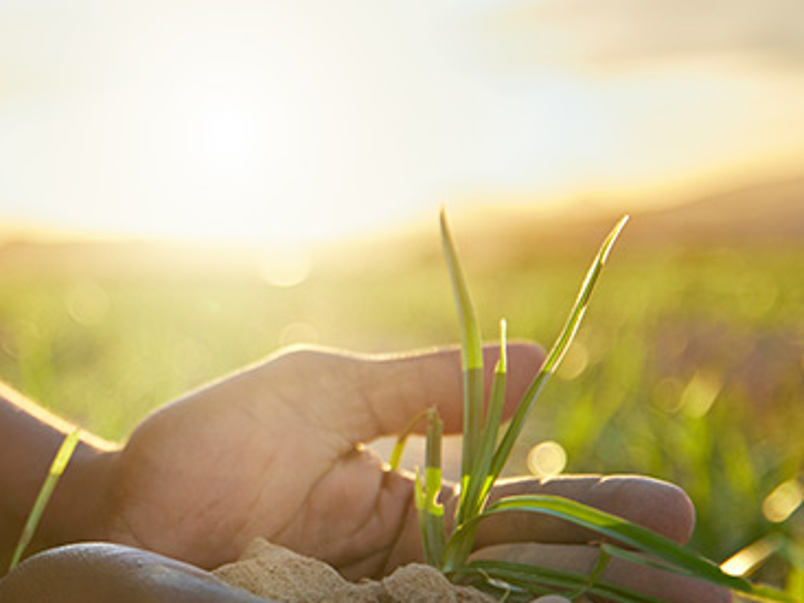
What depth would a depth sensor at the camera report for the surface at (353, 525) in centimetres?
~51.8cm.
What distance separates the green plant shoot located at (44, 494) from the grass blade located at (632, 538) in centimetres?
~16.1cm.
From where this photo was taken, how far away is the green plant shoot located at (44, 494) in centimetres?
~46.6cm.
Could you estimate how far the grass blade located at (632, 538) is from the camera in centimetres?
~41.5cm.
